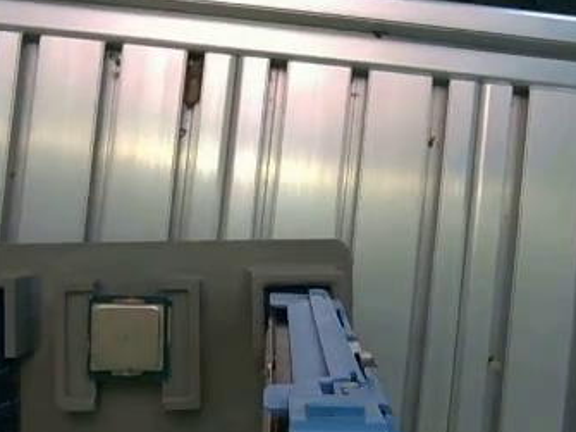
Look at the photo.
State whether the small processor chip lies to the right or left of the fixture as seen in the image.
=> Left
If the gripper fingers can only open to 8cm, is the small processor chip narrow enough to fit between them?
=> Yes
